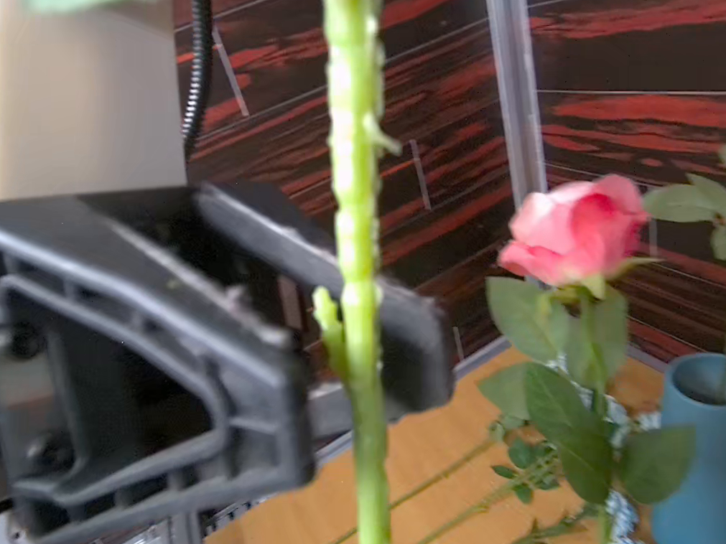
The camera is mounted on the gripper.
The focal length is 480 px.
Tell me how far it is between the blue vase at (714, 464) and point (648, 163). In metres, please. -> 0.371
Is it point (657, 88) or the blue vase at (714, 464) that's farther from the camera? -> point (657, 88)
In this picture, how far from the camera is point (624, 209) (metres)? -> 0.264
